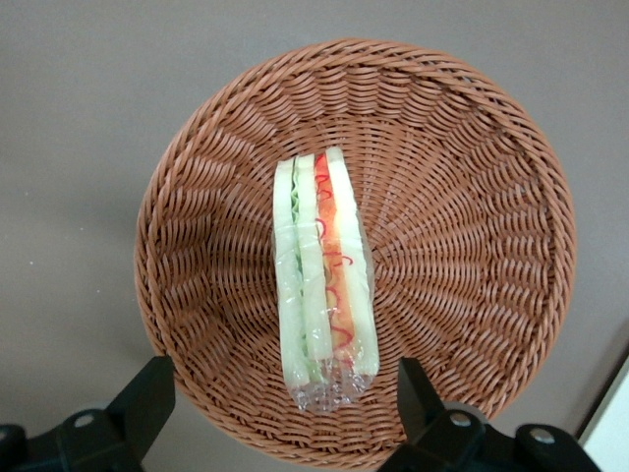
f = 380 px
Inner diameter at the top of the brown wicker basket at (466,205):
10.6 inches
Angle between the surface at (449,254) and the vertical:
85 degrees
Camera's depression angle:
80 degrees
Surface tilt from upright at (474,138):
24 degrees
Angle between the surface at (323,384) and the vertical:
81 degrees
